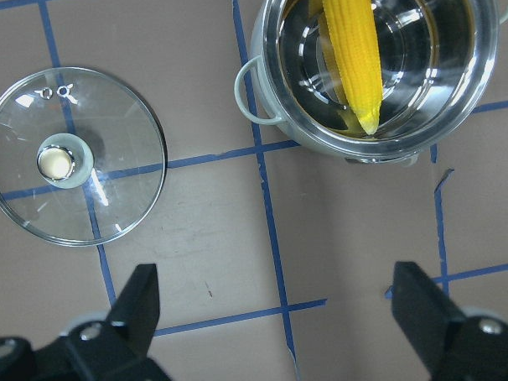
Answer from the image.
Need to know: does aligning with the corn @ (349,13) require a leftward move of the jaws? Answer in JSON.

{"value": false}

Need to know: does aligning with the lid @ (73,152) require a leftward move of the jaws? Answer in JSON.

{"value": true}

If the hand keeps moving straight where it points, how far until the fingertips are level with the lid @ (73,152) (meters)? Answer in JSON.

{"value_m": 0.313}

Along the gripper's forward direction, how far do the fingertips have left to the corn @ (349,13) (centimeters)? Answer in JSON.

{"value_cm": 29.5}

